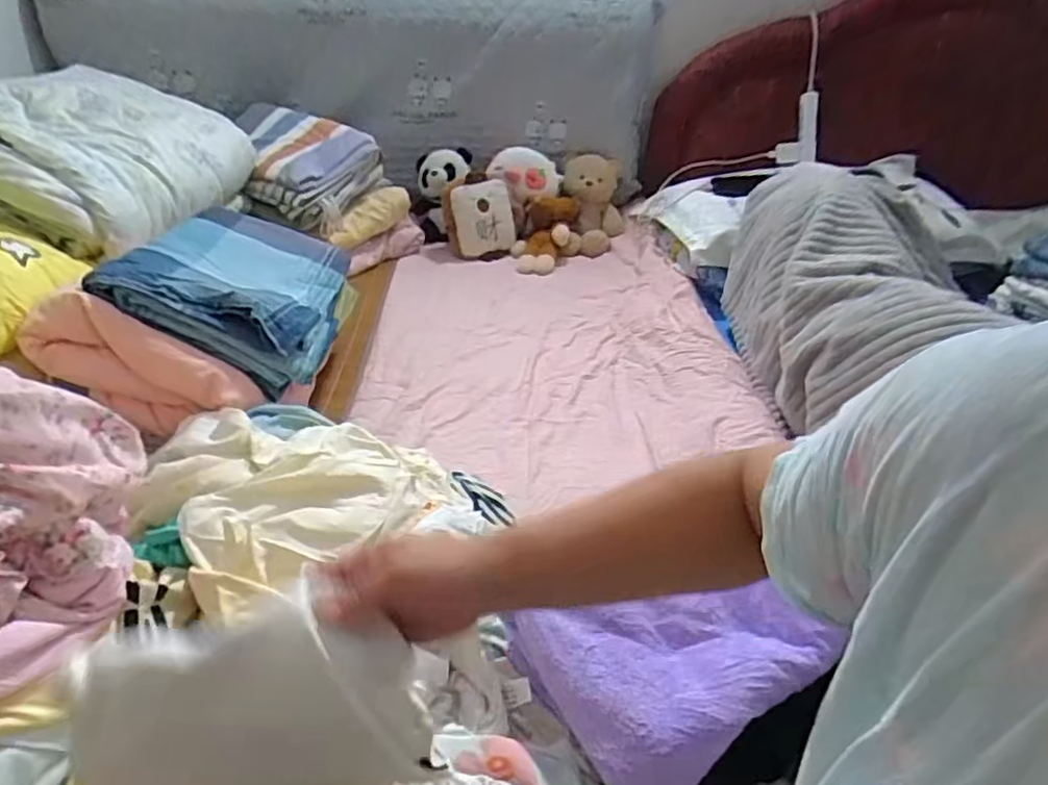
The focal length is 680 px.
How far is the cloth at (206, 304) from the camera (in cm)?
102.2
